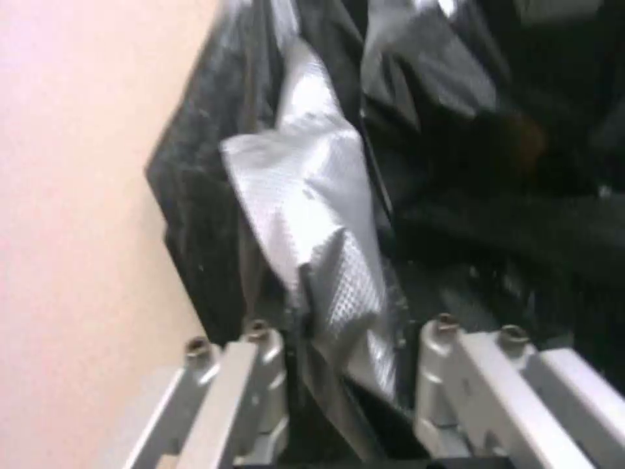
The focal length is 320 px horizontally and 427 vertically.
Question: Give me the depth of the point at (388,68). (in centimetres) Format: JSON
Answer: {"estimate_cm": 11.4}

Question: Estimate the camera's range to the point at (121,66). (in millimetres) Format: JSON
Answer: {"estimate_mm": 184}

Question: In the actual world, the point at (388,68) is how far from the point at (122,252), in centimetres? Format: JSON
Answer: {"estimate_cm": 17.3}

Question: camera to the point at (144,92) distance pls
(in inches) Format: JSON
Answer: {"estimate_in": 7.4}

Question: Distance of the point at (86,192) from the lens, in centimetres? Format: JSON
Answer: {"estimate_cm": 18.6}

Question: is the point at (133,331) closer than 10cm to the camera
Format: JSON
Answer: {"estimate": false}

